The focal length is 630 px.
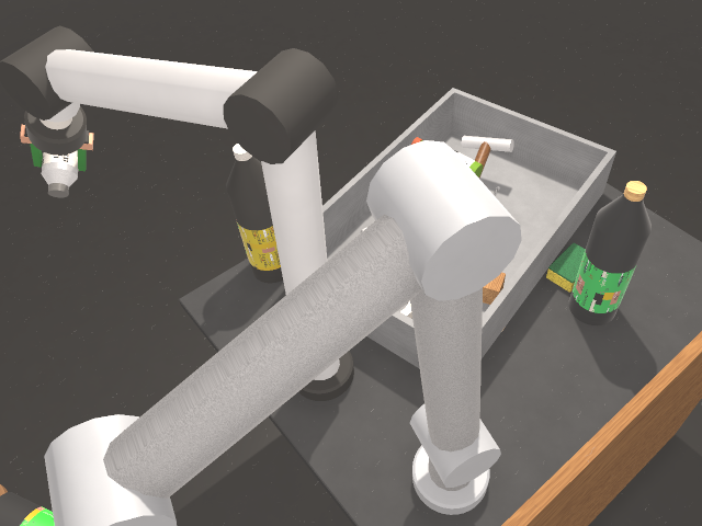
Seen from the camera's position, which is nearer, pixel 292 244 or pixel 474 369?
pixel 474 369

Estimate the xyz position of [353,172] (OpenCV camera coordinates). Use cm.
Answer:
(1.2, -35.0, 244.2)

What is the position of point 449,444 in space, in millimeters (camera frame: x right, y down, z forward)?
(127, 235, 811)

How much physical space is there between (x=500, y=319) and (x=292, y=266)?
0.441 meters

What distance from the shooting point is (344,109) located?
270.4 centimetres

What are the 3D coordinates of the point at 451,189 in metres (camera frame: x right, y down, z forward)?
(0.077, -0.056, 0.477)

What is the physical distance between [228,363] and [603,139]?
2310 mm

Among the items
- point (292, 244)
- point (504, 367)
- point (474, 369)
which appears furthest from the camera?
point (504, 367)

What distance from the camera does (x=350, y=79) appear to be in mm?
2841

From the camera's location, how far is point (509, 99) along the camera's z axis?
2670mm

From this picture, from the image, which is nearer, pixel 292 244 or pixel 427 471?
pixel 292 244

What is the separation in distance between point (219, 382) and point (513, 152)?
110.4 cm

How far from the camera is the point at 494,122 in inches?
55.89

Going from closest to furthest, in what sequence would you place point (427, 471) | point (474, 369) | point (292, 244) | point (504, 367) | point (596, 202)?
point (474, 369), point (292, 244), point (427, 471), point (504, 367), point (596, 202)

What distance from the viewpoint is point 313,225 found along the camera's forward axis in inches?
30.99

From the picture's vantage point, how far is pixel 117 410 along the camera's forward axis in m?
1.862

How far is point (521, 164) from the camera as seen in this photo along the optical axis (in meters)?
1.438

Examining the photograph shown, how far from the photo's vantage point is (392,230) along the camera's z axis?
0.494 m

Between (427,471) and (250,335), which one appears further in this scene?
(427,471)

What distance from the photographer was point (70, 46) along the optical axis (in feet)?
2.709

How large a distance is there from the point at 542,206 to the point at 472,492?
664 millimetres

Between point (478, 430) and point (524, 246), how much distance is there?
1.829ft

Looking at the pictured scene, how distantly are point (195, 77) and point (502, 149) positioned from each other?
31.42 inches
